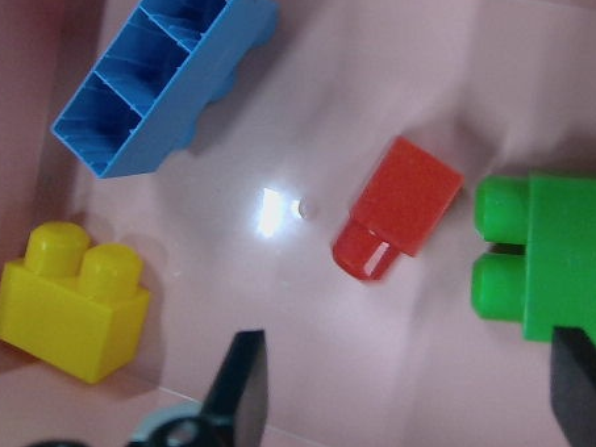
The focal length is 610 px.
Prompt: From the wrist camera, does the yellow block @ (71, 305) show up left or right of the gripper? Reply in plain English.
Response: From the hand's current position, the yellow block @ (71, 305) is to the left.

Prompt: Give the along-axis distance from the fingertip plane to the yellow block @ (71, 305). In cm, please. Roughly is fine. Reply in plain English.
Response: The approach-axis offset between the TCP and the yellow block @ (71, 305) is 12 cm.

